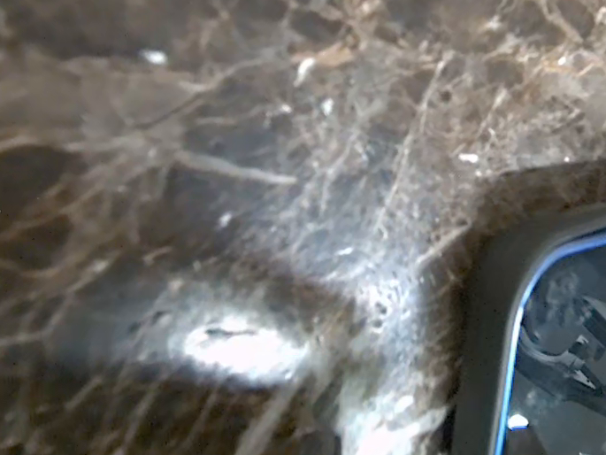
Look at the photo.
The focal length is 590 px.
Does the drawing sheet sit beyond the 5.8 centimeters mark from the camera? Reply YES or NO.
no drawing sheet in this image
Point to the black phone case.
(482, 325)
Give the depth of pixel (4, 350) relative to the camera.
7.8 centimeters
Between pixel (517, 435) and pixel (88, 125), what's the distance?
7.1 centimeters
